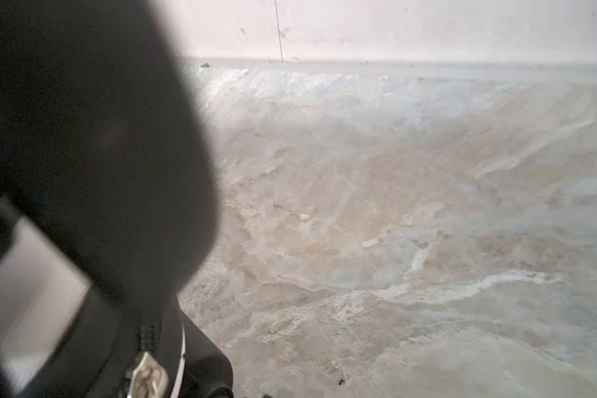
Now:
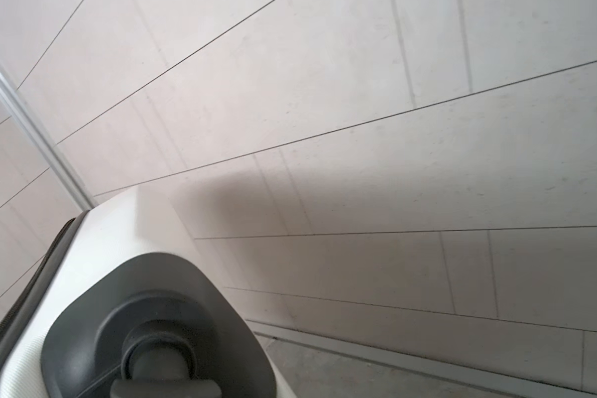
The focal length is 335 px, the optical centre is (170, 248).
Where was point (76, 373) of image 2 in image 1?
moved
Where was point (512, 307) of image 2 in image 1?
out of view
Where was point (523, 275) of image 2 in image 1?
out of view
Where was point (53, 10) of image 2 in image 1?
out of view
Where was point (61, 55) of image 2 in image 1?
out of view
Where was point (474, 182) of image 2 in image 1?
out of view
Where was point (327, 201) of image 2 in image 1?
out of view
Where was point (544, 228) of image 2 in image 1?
out of view
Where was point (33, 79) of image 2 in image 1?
out of view
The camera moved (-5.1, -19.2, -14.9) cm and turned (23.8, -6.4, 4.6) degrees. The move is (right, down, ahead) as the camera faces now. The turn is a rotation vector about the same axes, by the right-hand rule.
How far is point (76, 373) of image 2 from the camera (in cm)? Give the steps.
Same point in image 1: it moved, so can't triangulate
Depth ≈ 11.2 cm
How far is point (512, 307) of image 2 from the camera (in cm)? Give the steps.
Same point in image 1: out of view, so can't triangulate
Depth ≈ 35.7 cm
